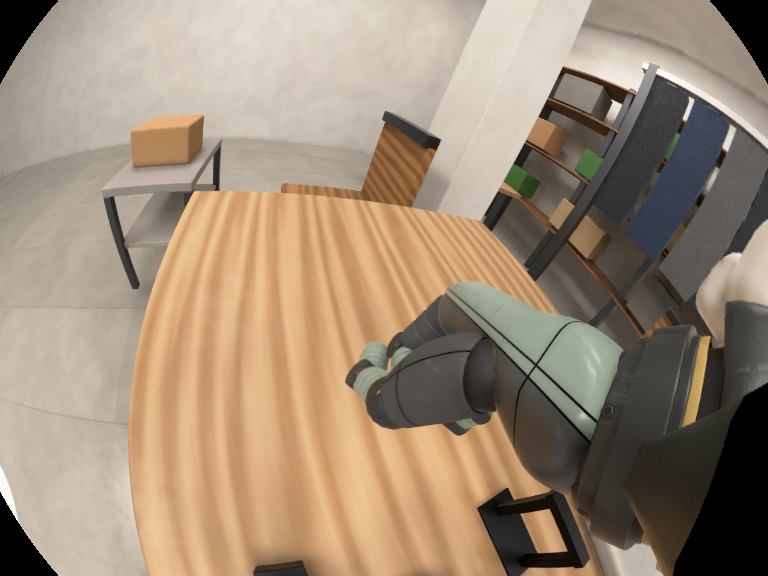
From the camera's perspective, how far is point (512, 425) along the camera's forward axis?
64 mm

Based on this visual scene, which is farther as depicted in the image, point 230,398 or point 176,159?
point 176,159

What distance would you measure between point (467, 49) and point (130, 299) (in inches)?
81.63

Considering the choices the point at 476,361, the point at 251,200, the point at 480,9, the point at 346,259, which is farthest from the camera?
the point at 480,9

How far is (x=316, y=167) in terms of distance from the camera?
271.1 cm

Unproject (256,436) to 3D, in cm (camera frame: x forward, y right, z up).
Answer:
(23.2, -14.0, -16.3)

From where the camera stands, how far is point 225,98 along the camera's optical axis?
2.337m

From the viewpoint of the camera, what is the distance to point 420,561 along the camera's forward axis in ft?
0.570

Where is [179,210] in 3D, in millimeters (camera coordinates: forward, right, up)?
(1020, -1053, 399)

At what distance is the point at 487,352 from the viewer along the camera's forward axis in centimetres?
8.5

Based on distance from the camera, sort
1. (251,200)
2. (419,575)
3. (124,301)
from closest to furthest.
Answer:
(419,575)
(251,200)
(124,301)

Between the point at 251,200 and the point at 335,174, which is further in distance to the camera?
the point at 335,174

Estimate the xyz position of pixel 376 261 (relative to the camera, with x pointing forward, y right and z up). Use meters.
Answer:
(0.525, -0.015, 0.053)

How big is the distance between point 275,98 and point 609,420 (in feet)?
12.861

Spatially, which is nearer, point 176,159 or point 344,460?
point 344,460

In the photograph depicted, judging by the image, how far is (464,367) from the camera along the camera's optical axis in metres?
0.086

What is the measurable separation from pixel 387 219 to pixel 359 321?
0.359 metres

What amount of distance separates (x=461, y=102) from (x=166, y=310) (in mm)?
1246

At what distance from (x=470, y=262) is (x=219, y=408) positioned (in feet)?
2.056

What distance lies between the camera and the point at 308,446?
246 millimetres

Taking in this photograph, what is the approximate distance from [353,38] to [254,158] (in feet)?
6.862

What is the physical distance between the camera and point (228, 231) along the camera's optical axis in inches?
17.44

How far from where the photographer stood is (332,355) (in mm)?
343
